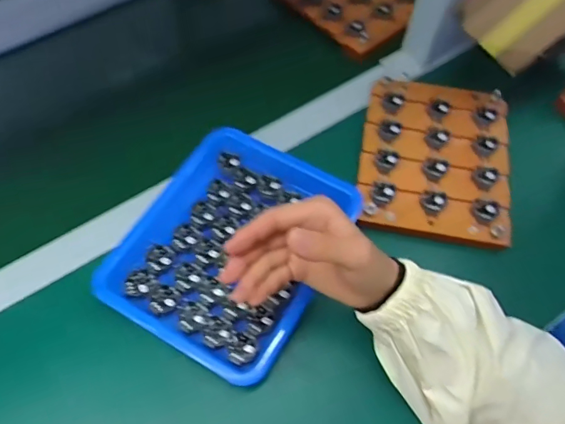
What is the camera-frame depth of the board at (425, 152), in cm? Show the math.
Opposite edges: (434, 84), (434, 237)
Real span across the view ≈ 16.2 cm
Span in the image = 237 - 84 = 153 px
Focal length ≈ 450 px
Distance = focal length × real span / span in the image = 450 × 16.2 / 153 = 47.6 cm
